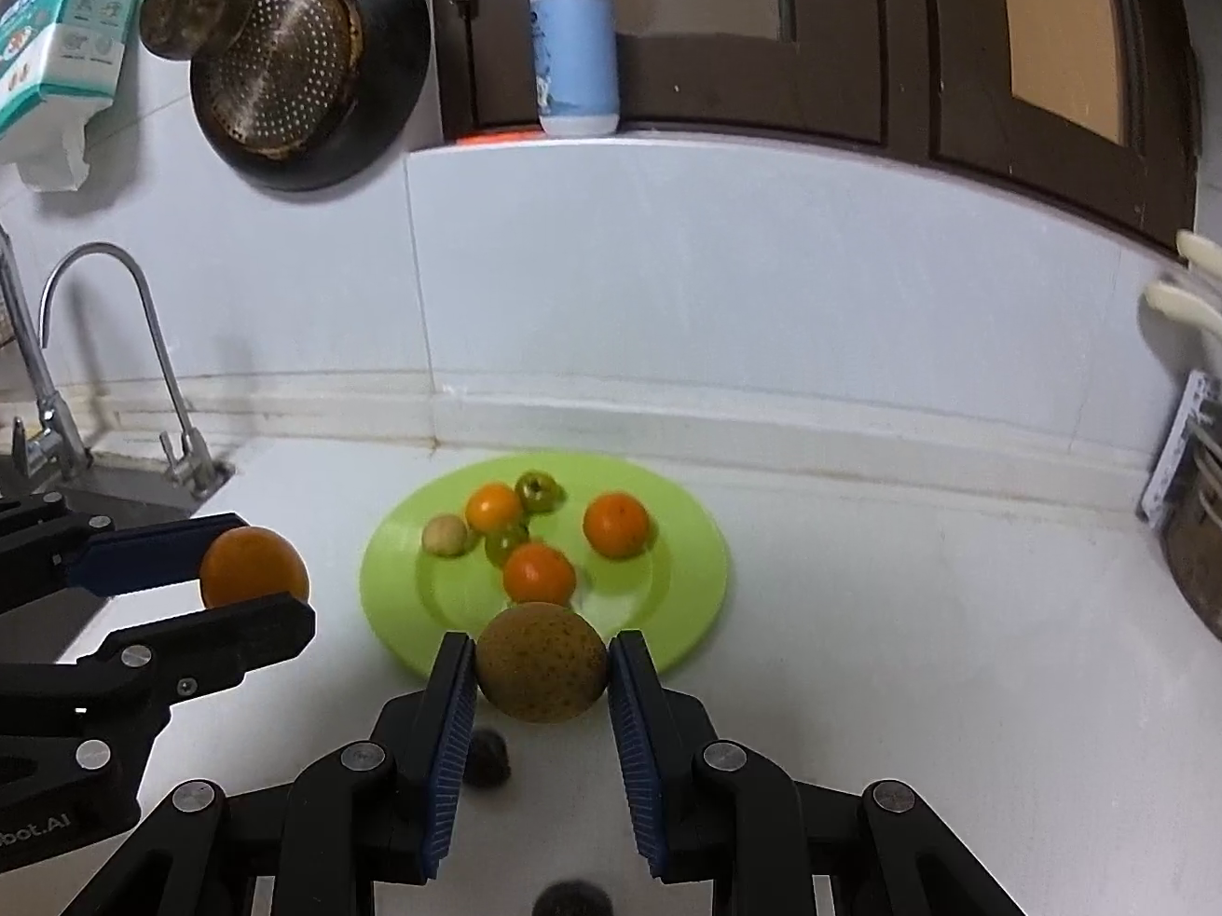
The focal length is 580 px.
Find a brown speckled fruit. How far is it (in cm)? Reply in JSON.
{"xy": [541, 662], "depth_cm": 10.4}
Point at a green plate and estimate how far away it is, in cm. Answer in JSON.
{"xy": [665, 594], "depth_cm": 31.7}
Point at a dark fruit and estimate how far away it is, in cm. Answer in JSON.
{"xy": [571, 910], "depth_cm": 16.7}
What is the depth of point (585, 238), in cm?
38.2
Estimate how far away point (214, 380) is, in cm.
53.3
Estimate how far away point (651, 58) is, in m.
0.345
